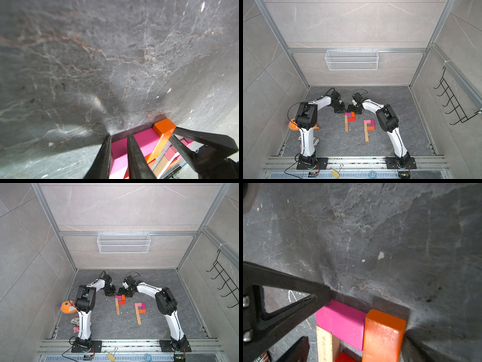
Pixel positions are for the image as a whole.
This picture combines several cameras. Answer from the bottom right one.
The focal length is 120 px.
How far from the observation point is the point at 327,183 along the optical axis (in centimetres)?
10.6

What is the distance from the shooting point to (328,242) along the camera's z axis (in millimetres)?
118

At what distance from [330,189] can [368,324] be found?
11.4 centimetres

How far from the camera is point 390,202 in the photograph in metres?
0.084

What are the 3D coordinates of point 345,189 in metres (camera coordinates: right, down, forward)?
(-0.015, -0.064, 0.099)

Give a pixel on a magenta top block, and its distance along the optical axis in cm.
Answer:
(340, 321), 10.7 cm

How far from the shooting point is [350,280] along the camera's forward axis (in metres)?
0.113

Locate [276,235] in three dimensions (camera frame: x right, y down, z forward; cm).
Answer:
(-12.6, -5.0, 16.6)

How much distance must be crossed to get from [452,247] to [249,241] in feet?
1.033

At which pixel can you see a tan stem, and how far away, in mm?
[323,352], 132 mm

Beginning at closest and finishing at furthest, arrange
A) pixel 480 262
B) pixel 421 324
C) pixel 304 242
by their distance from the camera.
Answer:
pixel 480 262, pixel 421 324, pixel 304 242

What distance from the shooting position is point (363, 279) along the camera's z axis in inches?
4.13

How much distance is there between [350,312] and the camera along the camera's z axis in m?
0.108

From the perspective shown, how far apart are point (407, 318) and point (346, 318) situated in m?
0.051

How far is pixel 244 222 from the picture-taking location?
214 millimetres

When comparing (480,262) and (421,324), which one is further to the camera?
(421,324)

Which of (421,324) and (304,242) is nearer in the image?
(421,324)

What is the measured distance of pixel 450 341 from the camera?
80 millimetres

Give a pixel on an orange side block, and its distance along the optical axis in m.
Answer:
(382, 339), 0.088 m
